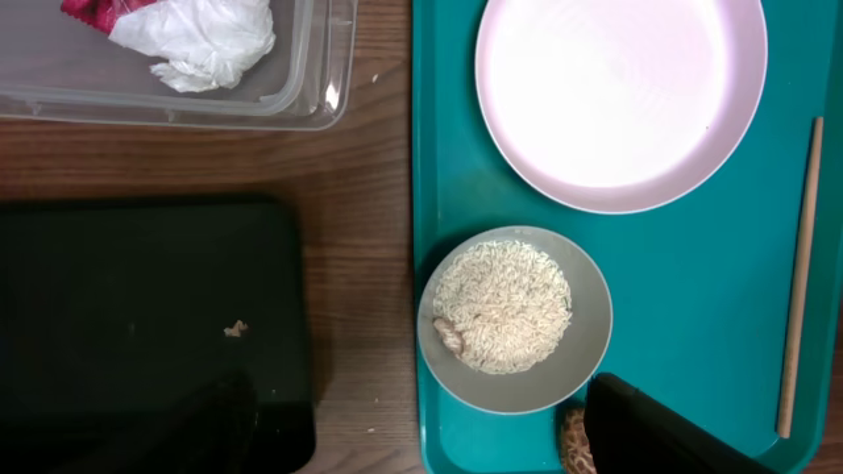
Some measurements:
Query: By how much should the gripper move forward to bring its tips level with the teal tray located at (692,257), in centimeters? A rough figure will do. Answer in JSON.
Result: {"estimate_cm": 20}
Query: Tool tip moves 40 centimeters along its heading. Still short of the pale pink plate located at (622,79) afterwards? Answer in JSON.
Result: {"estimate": false}
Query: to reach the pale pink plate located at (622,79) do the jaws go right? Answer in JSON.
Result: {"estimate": true}
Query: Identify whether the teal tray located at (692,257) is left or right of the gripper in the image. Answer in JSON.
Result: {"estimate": "right"}
